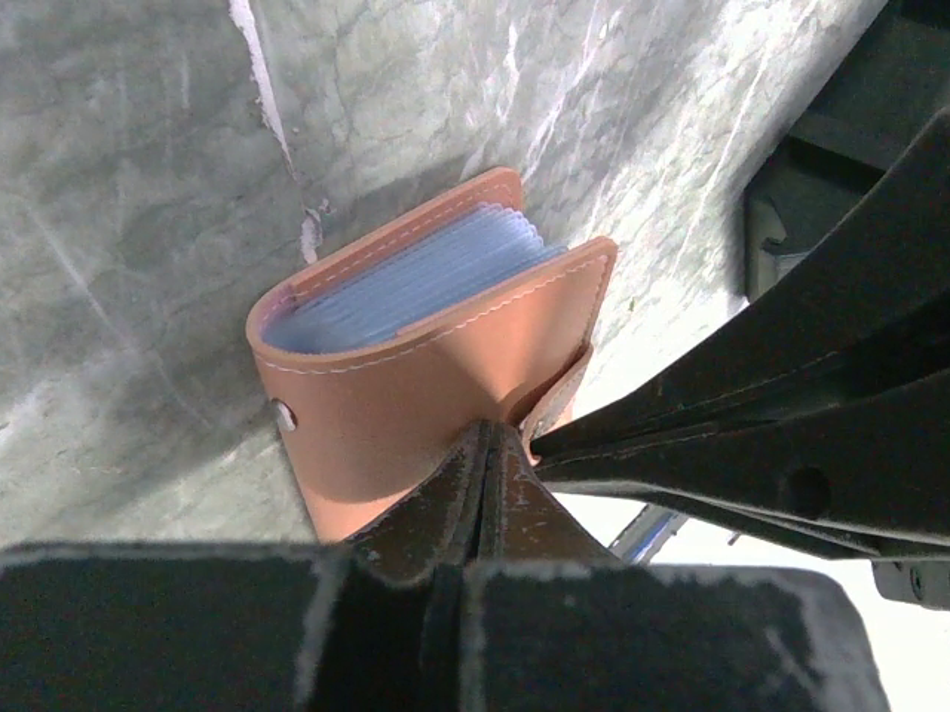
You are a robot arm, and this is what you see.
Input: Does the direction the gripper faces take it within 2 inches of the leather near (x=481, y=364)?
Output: Yes.
